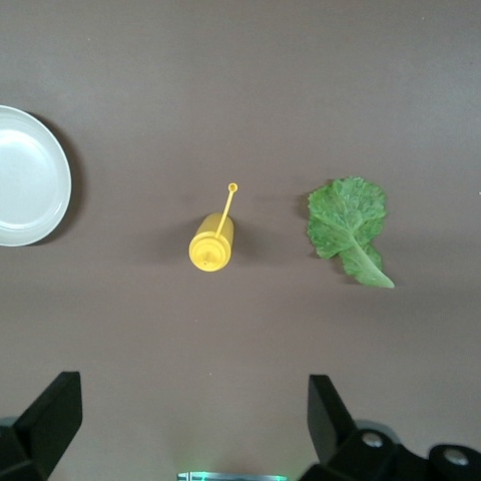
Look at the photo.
If the box drawn around the yellow squeeze bottle seen at column 211, row 245 is expanded until it covers the green lettuce leaf too, which vertical edge of the box stays where it was, the right or left one?
left
If this photo were rotated 180 degrees, which side of the green lettuce leaf would the yellow squeeze bottle seen at column 211, row 245 be on: right or left?
right
